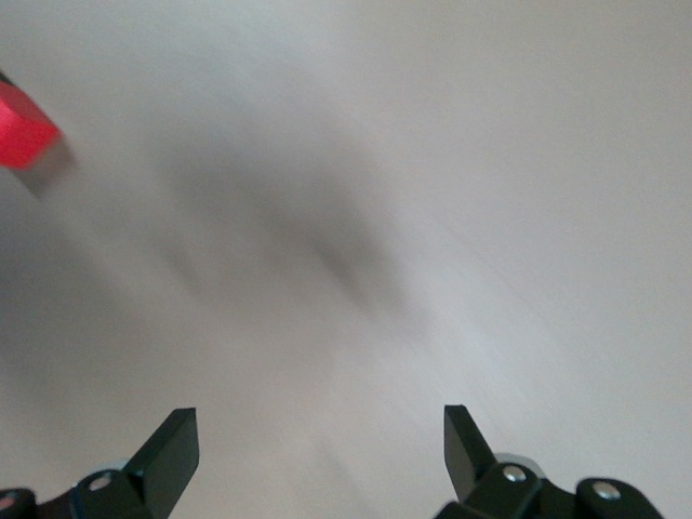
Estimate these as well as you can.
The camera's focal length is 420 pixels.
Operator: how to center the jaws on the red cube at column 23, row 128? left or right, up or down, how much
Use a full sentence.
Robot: Pointing the fingers straight at the red cube at column 23, row 128 calls for a shift of 17.8 cm to the left and 12.8 cm up.
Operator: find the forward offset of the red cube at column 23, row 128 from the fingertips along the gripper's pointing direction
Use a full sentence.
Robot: The axial distance from the jaws to the red cube at column 23, row 128 is 9.5 cm.
